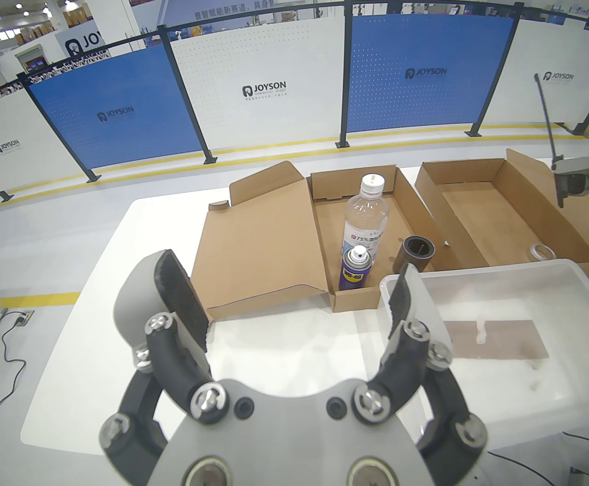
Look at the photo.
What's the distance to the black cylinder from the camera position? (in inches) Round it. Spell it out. Fourteen inches
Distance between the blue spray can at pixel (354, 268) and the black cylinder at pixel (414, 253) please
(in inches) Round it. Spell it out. Four inches
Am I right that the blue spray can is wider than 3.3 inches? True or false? False
